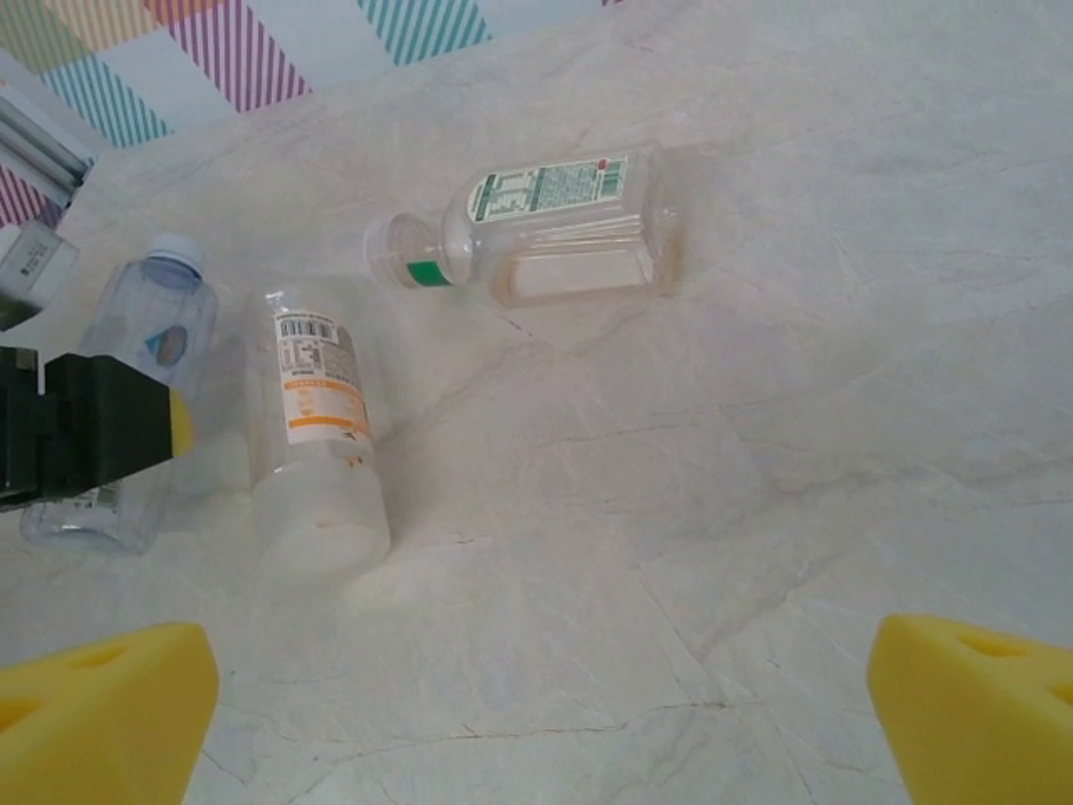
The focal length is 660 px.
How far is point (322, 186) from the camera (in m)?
0.475
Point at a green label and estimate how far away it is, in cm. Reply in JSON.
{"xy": [530, 192], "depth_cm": 29.9}
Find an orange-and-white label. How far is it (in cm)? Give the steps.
Location: (319, 368)
Edges: (282, 380), (356, 372)
Apparent size = sqrt((356 - 282)^2 + (380 - 372)^2) = 74 px
Actual size ≈ 3.4 cm
Depth = focal length * actual size / apparent size = 660 * 3.4 / 74 = 30.3 cm
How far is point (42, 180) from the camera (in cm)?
68.7
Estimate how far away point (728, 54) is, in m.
0.376
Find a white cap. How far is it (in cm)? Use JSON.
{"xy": [185, 250], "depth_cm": 38.1}
